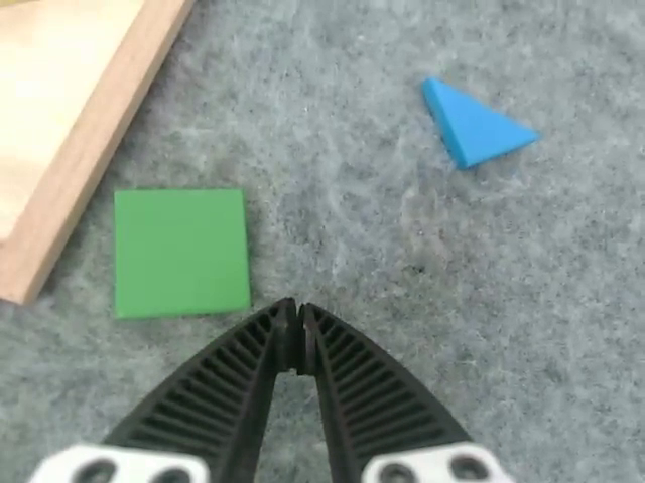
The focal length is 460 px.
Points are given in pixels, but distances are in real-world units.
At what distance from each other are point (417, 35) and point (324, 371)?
13.5 centimetres

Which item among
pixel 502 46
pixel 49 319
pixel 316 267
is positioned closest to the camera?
pixel 49 319

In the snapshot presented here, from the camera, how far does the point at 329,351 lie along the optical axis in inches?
4.26

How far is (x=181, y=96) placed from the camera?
14.9 centimetres

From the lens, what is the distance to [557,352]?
0.552 feet

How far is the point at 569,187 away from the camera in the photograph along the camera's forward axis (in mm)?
182

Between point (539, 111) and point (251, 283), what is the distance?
134mm

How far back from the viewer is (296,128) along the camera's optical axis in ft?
0.516

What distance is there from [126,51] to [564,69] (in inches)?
6.67

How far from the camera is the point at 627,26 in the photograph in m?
0.205

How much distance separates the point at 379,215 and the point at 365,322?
0.037 m

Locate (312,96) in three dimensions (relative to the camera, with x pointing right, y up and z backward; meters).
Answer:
(-0.002, 0.049, -0.161)

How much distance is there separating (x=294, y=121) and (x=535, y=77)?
104 mm

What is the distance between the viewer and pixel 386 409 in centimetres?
9.0

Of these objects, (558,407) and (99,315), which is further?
(558,407)

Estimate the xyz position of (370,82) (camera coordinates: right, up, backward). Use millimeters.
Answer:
(19, 57, -167)

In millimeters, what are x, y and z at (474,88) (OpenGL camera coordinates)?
(61, 58, -178)

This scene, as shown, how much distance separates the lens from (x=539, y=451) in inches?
6.27

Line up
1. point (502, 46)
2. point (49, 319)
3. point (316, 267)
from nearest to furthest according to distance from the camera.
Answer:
point (49, 319) → point (316, 267) → point (502, 46)

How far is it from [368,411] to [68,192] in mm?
98

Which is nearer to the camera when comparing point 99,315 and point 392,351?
point 99,315

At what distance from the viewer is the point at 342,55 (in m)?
0.166

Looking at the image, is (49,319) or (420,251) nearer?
(49,319)
